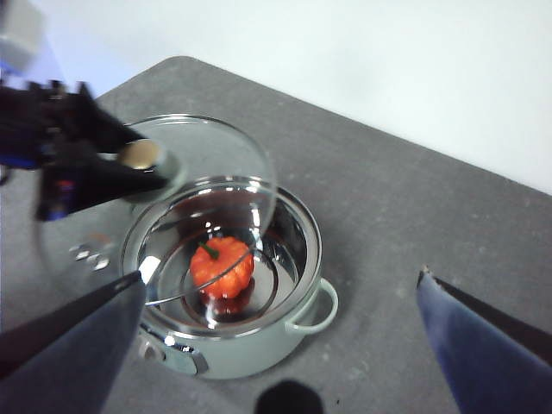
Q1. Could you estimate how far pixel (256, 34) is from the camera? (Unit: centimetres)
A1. Approximately 85.6 centimetres.

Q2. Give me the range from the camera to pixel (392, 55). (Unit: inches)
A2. That's 28.2 inches.

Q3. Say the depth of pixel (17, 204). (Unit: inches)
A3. Roughly 26.8 inches from the viewpoint.

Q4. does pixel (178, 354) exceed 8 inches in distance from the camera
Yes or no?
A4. Yes

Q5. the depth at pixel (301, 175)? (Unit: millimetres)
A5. Pixel (301, 175) sits about 742 millimetres away.

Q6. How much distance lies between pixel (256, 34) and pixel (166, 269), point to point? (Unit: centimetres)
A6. approx 57.0 centimetres

